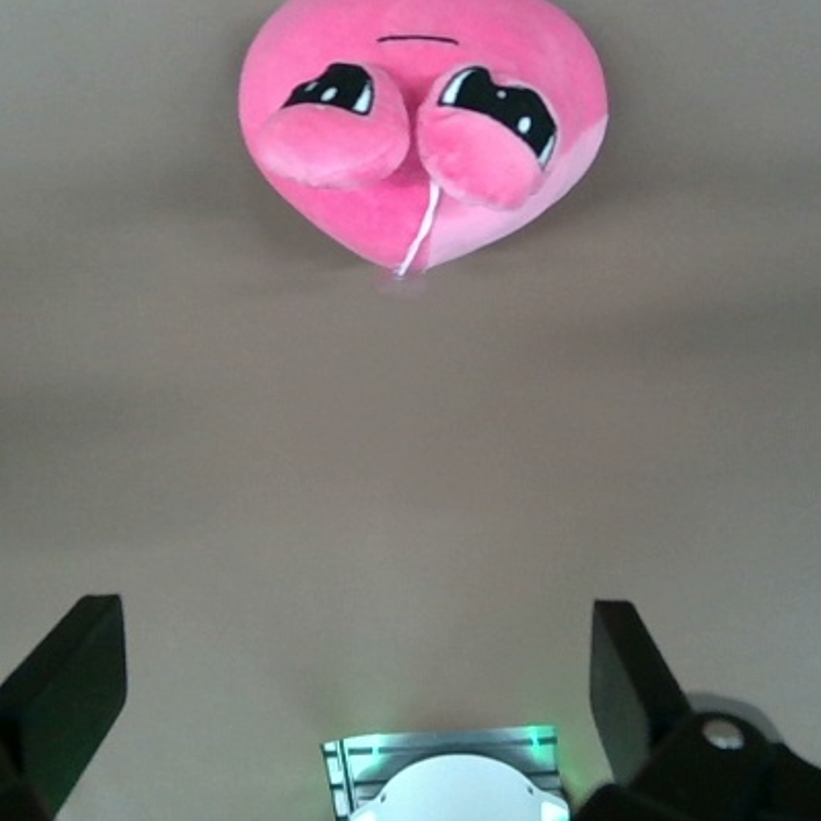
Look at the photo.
Estimate how far the toy seen at <424, 112> sits to the left or right of the gripper tips. 1.5 cm right
How far to go forward till I'm level with the toy seen at <424, 112>? 16.3 cm
To center the gripper's aim on the toy seen at <424, 112>, which vertical direction in the camera picture? up
